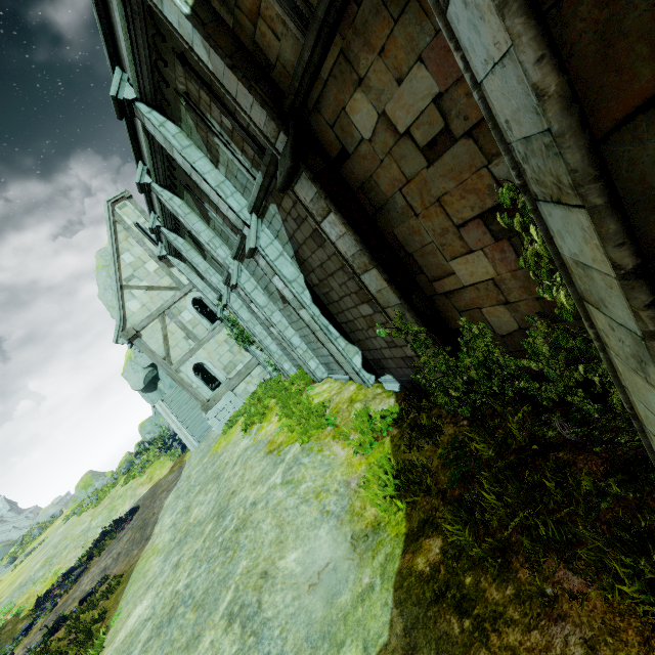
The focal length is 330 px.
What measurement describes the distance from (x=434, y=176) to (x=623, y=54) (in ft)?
10.0

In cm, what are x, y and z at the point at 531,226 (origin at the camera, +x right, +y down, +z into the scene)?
(212, -105, 340)

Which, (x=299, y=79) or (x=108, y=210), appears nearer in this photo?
(x=299, y=79)

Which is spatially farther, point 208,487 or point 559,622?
point 208,487

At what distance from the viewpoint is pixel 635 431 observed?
363 centimetres

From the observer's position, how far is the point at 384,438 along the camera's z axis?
7.07 m

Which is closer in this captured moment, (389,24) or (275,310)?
(389,24)

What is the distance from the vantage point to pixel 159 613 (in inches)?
285

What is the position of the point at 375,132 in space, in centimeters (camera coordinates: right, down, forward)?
(64, -263, 441)

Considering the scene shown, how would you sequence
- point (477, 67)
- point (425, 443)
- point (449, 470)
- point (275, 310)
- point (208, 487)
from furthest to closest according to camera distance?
1. point (208, 487)
2. point (275, 310)
3. point (425, 443)
4. point (449, 470)
5. point (477, 67)

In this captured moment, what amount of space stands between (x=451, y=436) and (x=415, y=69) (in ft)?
17.3

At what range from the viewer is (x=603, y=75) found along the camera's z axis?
129cm

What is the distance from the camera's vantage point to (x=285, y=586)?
5438 mm

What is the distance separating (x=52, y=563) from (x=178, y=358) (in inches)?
700

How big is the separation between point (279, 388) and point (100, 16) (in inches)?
482

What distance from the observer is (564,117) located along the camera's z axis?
1286 millimetres

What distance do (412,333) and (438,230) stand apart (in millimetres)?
1674

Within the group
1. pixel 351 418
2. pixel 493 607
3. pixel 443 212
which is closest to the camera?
pixel 493 607

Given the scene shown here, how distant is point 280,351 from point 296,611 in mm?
11409

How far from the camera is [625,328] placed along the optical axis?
185cm

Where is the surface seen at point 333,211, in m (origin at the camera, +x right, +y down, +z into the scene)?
(0.09, -1.83, 5.17)

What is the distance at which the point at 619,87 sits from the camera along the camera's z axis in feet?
4.26

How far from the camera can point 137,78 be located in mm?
7152
